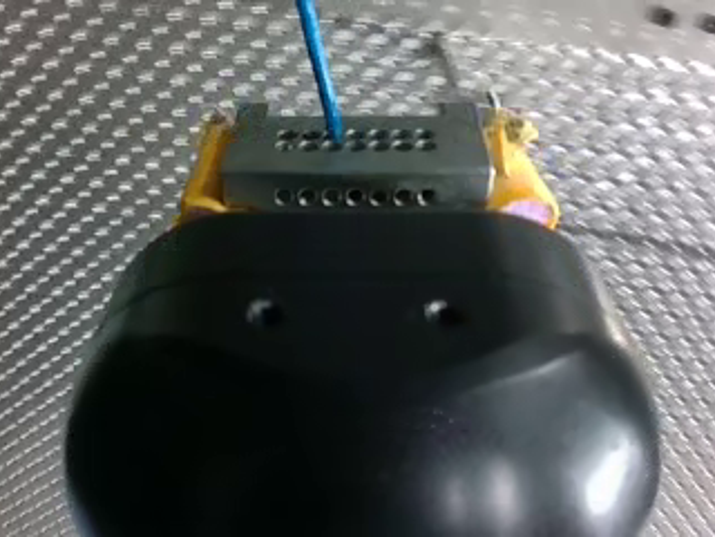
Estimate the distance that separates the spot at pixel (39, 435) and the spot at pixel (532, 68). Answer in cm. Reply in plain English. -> The spot at pixel (39, 435) and the spot at pixel (532, 68) are 52.6 centimeters apart.
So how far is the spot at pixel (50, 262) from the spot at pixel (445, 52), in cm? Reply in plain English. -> distance from the spot at pixel (50, 262) to the spot at pixel (445, 52) is roughly 32.8 centimeters
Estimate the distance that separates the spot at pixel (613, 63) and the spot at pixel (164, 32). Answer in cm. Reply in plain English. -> The real-world distance between the spot at pixel (613, 63) and the spot at pixel (164, 32) is approximately 27.7 centimeters.
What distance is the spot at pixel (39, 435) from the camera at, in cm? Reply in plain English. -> Seen from the camera, the spot at pixel (39, 435) lies at a depth of 61.1 centimeters.
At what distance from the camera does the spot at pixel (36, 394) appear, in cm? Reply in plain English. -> The distance from the camera to the spot at pixel (36, 394) is 58.2 centimeters.
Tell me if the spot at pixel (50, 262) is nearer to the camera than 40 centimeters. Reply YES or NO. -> NO
